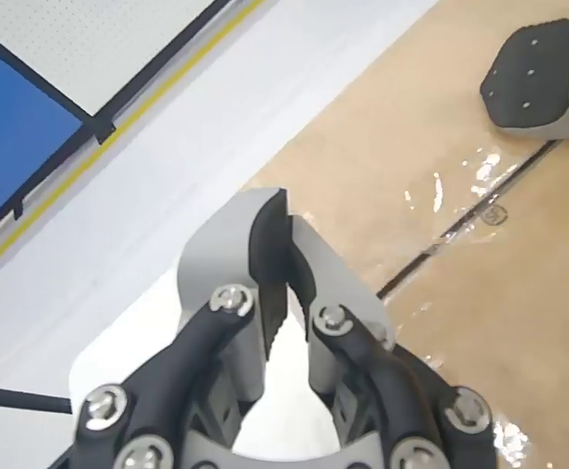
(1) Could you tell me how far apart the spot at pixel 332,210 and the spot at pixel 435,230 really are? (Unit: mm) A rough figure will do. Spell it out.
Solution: Fifty millimetres.
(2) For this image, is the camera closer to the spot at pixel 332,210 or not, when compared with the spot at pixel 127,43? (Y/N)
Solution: Y.
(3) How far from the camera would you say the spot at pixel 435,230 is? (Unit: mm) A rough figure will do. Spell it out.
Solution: One hundred fifty-four millimetres.
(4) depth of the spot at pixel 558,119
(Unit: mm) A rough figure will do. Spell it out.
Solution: One hundred fifty-two millimetres.
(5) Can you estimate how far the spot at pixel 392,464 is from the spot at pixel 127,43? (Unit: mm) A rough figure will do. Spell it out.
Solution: Two thousand three hundred ninety-nine millimetres.
